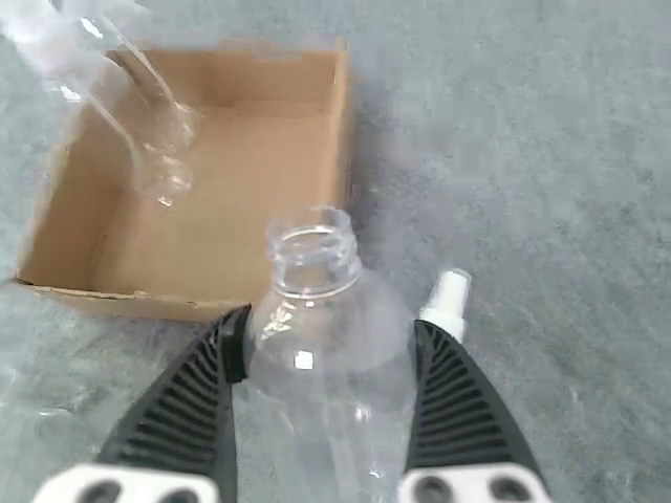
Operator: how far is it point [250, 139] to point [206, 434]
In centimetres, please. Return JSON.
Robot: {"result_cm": 27.5}
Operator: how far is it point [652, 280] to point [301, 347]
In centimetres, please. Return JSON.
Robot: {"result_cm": 23.8}
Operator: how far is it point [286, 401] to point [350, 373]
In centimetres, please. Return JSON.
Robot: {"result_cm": 1.8}
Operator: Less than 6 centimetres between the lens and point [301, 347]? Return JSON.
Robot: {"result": false}
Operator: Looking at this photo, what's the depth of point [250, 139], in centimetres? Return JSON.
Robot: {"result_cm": 33.7}
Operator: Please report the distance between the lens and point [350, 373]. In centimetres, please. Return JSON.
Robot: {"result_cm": 11.5}
